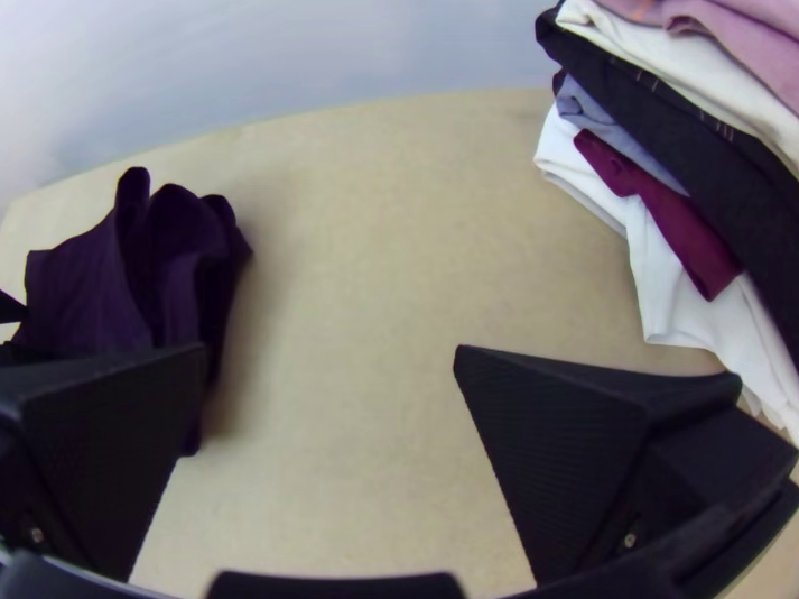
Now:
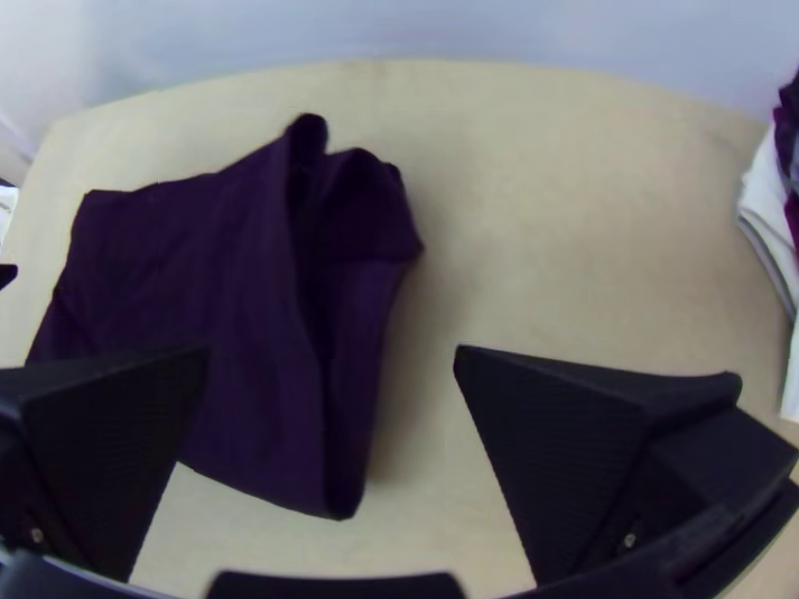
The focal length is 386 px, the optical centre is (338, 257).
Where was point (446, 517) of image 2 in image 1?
[286, 465]
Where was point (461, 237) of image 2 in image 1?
[281, 241]
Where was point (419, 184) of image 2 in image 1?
[253, 209]
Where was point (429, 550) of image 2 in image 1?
[278, 499]
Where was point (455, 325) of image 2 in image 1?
[278, 305]
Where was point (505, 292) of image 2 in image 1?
[314, 275]
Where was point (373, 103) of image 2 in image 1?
[230, 158]
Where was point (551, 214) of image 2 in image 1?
[352, 211]
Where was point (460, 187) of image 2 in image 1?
[283, 206]
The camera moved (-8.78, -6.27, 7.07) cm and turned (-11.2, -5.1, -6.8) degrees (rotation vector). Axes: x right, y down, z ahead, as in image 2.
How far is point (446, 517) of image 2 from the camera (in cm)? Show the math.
Match in image 1: (286, 465)
Lens distortion: too large to triangulate
Depth by eye: about 17.6 cm
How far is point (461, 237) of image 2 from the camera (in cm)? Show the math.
Match in image 1: (281, 241)
Lens distortion: small
With the camera's turn undone = (281, 241) rotated by (11.2, 5.1, 6.8) degrees = (322, 160)
Disparity in x = 322 - 461 = -139 px
Pixels from centre = 322 - 338 = -16 px
Depth = (focal length * move right - pixels from centre * move ahead) / disparity = (386 * (-8.78) - (-16) * 7.07) / (-139) = (-3389.08 - (-113.12)) / (-139) = -3275.96 / (-139) = 23.6 cm
